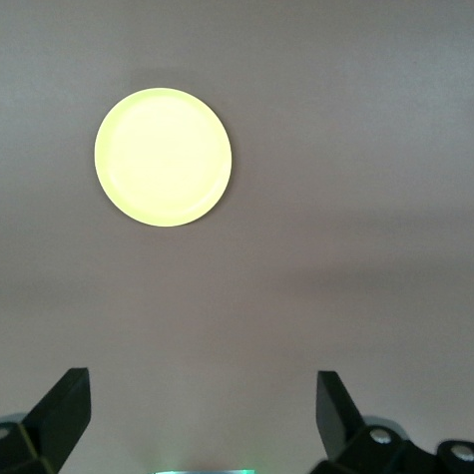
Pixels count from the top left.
To be in line with the yellow plate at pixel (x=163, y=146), the fingertips should slide 3.2 inches left.
The camera sees the yellow plate at a depth of 21.0 inches.
